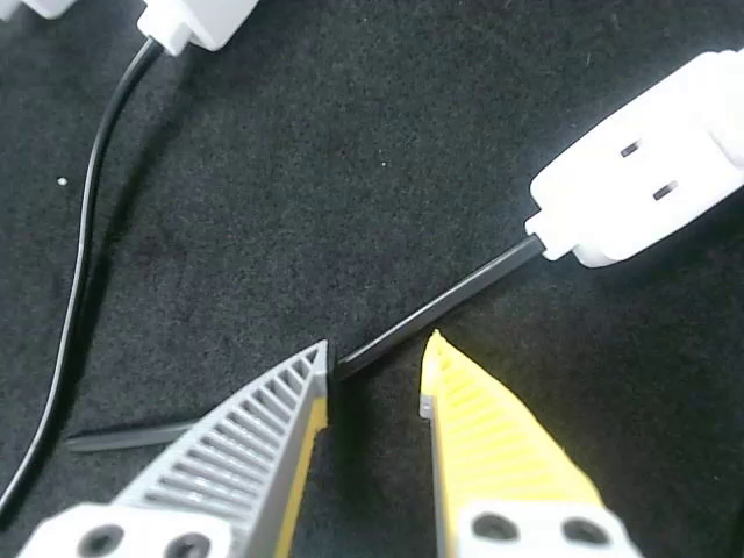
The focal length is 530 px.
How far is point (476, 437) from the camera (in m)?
0.095
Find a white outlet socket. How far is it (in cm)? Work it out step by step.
Location: (639, 193)
Edges: (615, 111), (690, 221)
Apparent size = √((690 - 615)² + (221 - 111)²) = 133 px
True size ≈ 3.0 cm
Depth = focal length × true size / apparent size = 530 × 3.0 / 133 = 12.0 cm
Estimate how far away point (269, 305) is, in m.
0.140
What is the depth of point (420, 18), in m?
0.145
